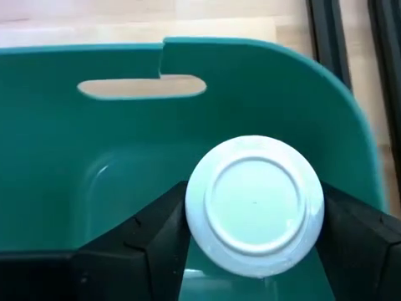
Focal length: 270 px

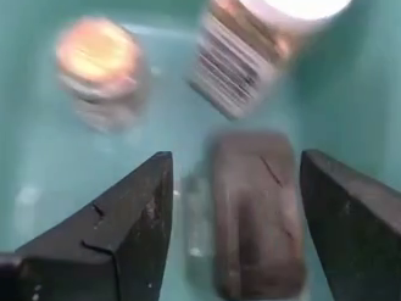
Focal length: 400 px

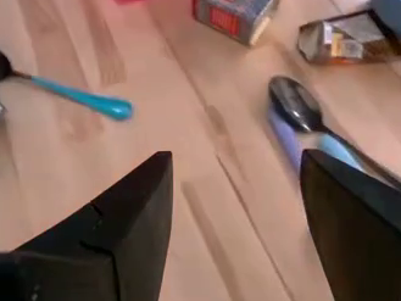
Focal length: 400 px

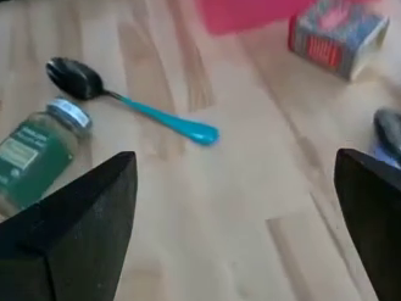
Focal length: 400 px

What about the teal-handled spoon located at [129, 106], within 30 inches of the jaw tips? Yes
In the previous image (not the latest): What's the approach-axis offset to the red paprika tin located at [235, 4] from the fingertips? 13.4 inches
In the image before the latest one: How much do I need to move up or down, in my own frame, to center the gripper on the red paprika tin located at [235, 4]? 0.3 inches up
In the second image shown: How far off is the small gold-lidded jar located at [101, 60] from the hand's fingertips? 3.5 inches
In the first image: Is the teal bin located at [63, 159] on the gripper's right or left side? Left
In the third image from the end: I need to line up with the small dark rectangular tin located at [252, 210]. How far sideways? 0.4 inches to the right
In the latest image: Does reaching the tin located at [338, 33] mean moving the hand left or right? Right
